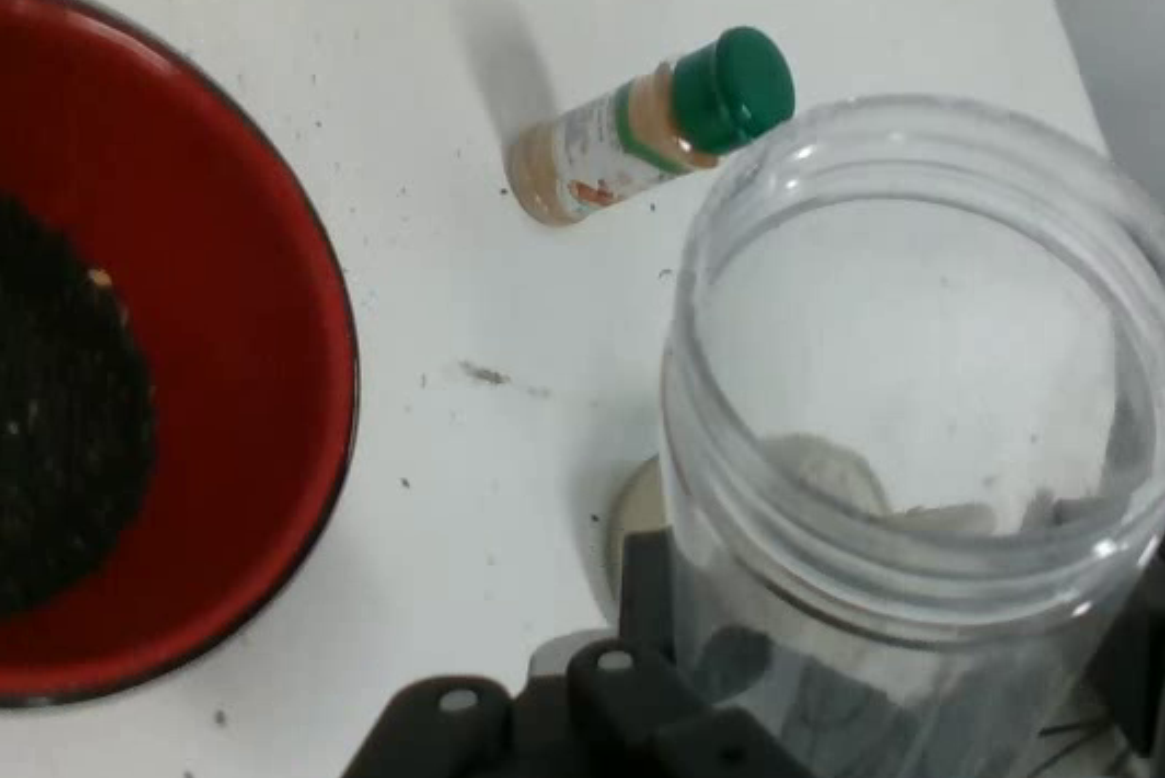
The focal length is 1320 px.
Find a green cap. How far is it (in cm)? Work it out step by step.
Location: (734, 90)
Edges: (678, 122), (783, 59)
Apparent size = sqrt((783 - 678)^2 + (122 - 59)^2) = 122 px
Physical size ≈ 3.9 cm
Distance = focal length * physical size / apparent size = 1320 * 3.9 / 122 = 42.2 cm
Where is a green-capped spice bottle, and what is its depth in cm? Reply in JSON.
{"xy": [666, 128], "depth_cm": 41.7}
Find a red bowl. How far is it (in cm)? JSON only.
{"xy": [86, 119], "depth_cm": 30.9}
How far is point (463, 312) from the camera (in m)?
0.44
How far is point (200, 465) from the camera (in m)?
0.33
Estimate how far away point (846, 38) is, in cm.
64.7
